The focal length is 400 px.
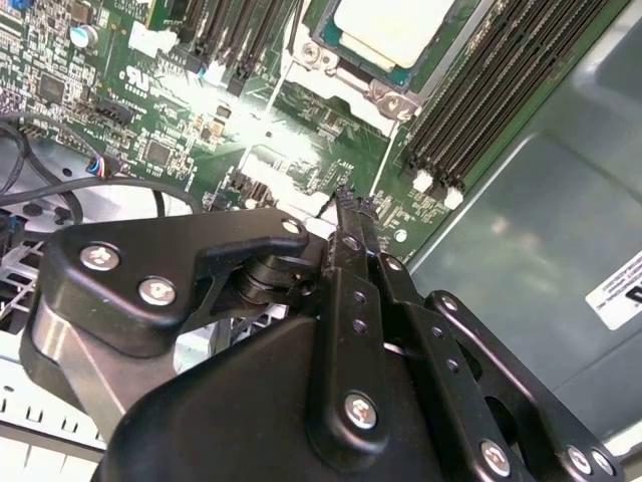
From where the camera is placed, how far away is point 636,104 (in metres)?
0.153

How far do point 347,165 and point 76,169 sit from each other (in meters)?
0.162

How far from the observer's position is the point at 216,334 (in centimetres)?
19.1

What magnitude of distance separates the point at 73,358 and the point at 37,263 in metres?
0.201

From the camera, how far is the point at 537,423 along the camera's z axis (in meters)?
0.088

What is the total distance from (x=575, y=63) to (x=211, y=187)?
7.75 inches

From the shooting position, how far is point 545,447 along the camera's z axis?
0.270 feet

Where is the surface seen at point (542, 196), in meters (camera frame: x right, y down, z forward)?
(0.100, -0.019, 0.177)

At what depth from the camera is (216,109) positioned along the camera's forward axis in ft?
0.670

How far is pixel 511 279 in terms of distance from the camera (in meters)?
0.172

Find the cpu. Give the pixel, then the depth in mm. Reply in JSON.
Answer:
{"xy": [386, 24], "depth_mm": 174}

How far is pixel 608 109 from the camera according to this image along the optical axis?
0.535 feet

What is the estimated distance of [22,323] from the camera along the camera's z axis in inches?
7.81

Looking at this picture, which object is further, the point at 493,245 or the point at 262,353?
the point at 493,245

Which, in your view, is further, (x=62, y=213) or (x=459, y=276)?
(x=62, y=213)

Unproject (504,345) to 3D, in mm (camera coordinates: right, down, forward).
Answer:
(52, 30, 110)

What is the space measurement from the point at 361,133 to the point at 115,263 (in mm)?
163

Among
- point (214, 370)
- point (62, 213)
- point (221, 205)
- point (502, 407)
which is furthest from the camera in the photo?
point (62, 213)
